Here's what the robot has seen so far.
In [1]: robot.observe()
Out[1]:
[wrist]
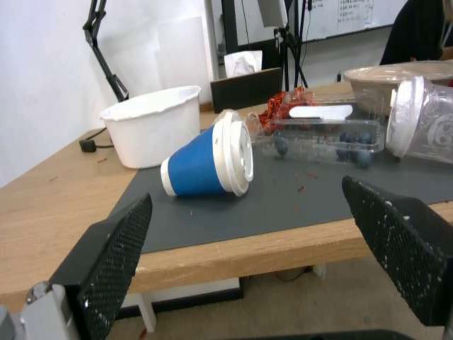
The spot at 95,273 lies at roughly 82 mm from the camera.
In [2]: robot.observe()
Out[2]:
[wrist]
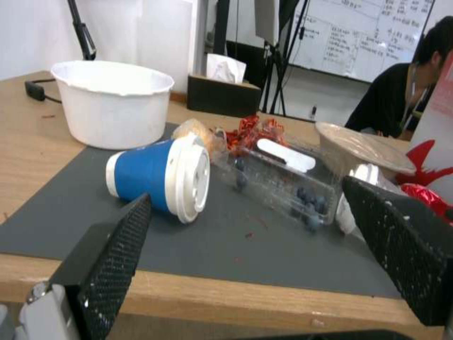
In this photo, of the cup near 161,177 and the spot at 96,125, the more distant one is the spot at 96,125.
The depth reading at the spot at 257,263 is 275 mm.
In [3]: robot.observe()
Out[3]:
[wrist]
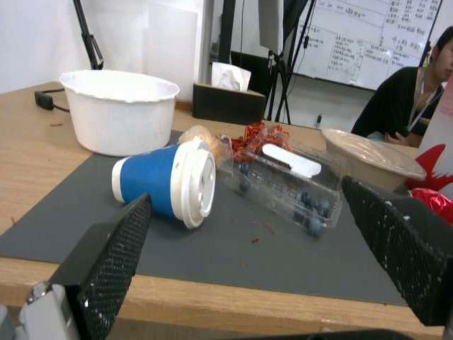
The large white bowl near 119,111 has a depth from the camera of 389 mm.
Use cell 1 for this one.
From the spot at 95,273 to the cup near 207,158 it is 214 mm.
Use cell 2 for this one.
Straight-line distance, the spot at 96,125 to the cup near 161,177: 215 mm.
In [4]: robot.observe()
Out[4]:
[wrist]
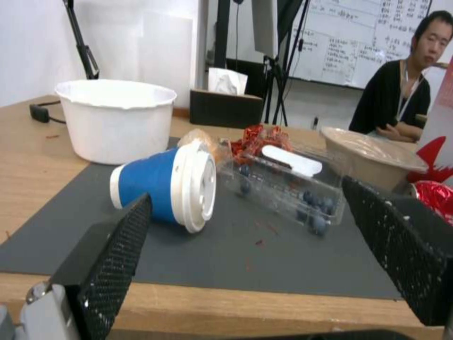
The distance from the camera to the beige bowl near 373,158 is 413 mm.
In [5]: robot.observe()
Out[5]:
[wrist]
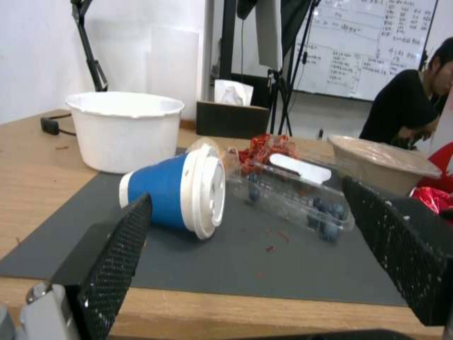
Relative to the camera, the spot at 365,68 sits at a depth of 2501 mm.
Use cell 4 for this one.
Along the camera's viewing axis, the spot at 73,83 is 476 mm out.
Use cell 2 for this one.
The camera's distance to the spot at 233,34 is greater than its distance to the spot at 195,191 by 2254 mm.
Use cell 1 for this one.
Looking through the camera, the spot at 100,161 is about 570 mm away.
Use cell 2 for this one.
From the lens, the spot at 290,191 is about 393 mm away.
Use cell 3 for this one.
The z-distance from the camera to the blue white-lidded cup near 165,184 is 263 mm.
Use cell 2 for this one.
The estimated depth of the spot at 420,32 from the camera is 2448 mm.
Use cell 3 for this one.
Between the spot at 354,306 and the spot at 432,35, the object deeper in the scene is the spot at 432,35.
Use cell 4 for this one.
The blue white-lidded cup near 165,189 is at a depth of 256 mm.
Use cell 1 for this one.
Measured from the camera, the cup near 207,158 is 292 mm away.
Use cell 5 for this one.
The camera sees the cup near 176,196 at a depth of 253 mm.
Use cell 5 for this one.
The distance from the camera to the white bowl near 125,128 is 387 mm.
